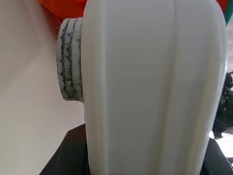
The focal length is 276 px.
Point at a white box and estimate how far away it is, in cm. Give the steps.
Position in the image: (151, 117)
Edge pixels: (85, 119), (213, 122)
Span in the image = sqrt((213 - 85)**2 + (122 - 119)**2) = 128 px
Real span ~ 2.6 cm
Distance from the camera = focal length * real span / span in the image = 276 * 2.6 / 128 = 5.6 cm
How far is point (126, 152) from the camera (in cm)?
5.8
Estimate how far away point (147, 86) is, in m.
0.055
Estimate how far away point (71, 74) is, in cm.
6.5
